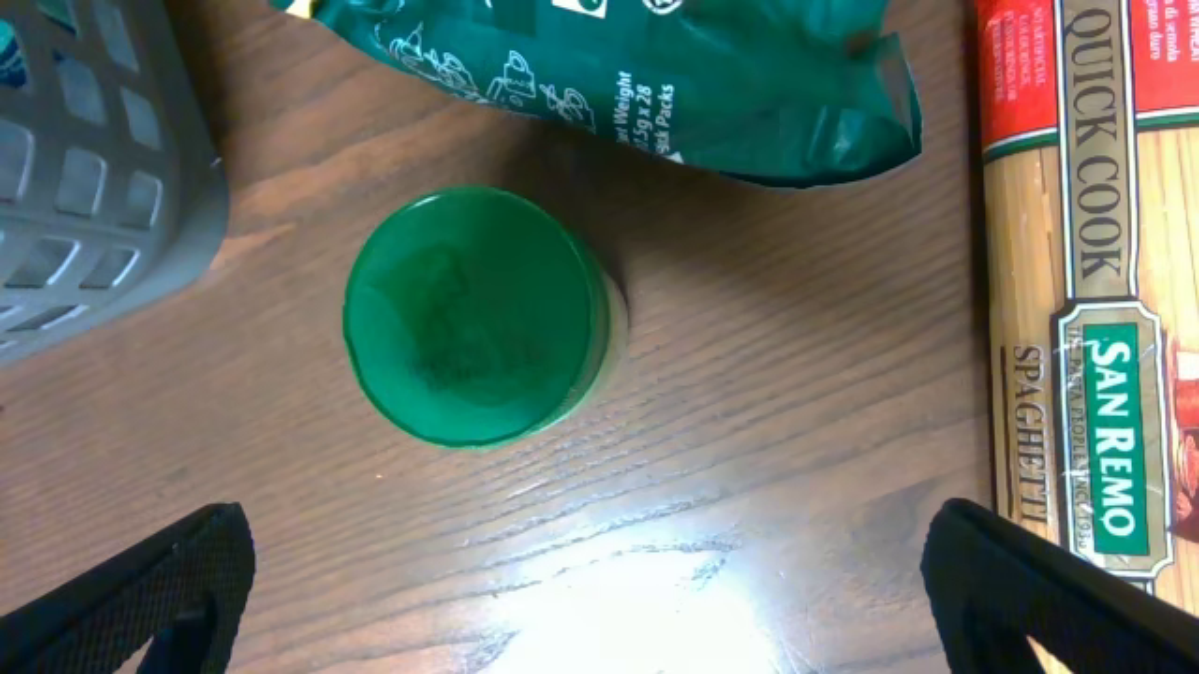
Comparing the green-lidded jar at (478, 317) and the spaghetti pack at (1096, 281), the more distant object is the spaghetti pack.
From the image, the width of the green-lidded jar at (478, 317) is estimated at 6.7 cm.
